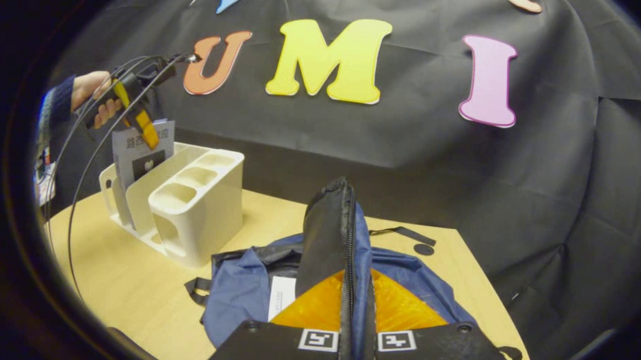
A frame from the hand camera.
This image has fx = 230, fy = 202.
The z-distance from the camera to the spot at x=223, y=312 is 24.7 centimeters.
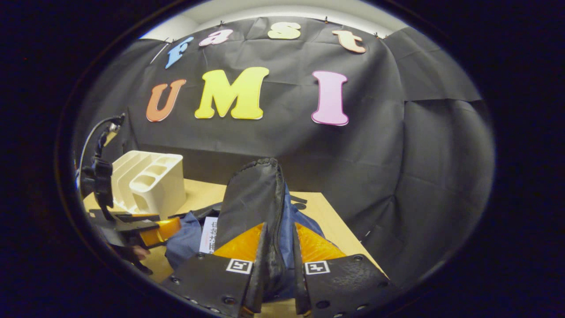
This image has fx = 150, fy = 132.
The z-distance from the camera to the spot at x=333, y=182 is 65.2 centimeters.
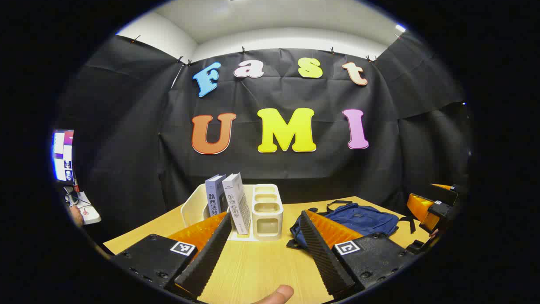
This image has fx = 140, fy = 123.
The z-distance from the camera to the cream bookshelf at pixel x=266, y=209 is 44.7 centimeters.
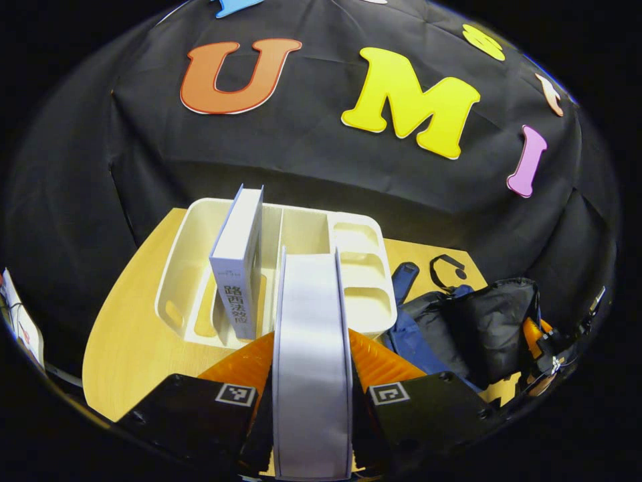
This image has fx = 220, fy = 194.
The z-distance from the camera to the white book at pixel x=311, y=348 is 10.4 centimeters.
